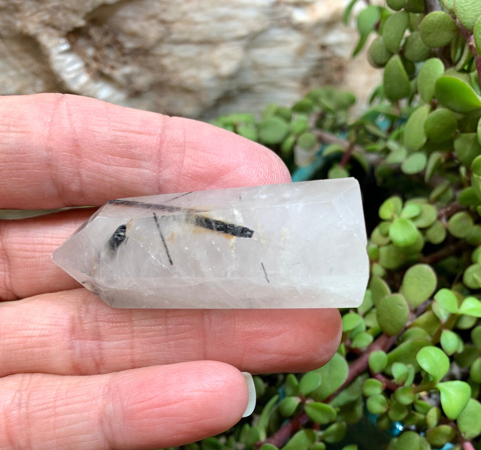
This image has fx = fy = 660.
Next: the thin black needle inclusion at (191, 217) or the surface at (15, 0), which is closer to the camera? Use a full sentence.
Of the surface at (15, 0) and the thin black needle inclusion at (191, 217), the one nearer the lens is the thin black needle inclusion at (191, 217).

Could you work out the distance between the surface at (283, 273) and the thin black needle inclusion at (191, 217)? Use a full sentence.
The actual distance between the surface at (283, 273) and the thin black needle inclusion at (191, 217) is close to 2.1 cm.

Guess how far the surface at (283, 273) is from the lens. Use a full sentence.
The camera is separated from the surface at (283, 273) by 12.6 cm.

How far do you reckon the surface at (15, 0) is from the surface at (194, 257)? Use a full sentence.
The real-world distance between the surface at (15, 0) and the surface at (194, 257) is approximately 9.2 cm.

What's the z-distance of the surface at (72, 297) from the camera? Use a full sentence.
Relative to the camera, the surface at (72, 297) sits at a depth of 14.2 cm.

What's the depth of the surface at (194, 257) in this frame? Use a full sentence.
Along the camera's viewing axis, the surface at (194, 257) is 12.9 cm out.

